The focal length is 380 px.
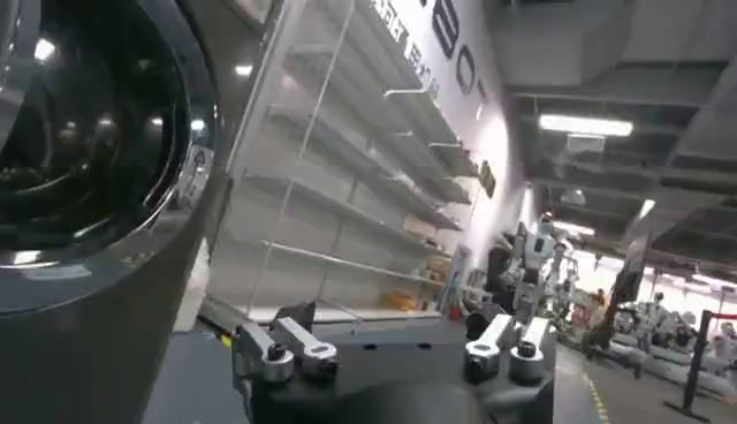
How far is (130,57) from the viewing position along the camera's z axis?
0.614m

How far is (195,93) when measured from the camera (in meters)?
0.684

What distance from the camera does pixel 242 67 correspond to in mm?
736

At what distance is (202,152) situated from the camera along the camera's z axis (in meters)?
0.711

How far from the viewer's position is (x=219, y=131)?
721 millimetres

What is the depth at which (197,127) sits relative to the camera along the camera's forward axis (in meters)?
0.701

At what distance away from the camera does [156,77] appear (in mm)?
650

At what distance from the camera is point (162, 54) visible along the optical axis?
634 mm
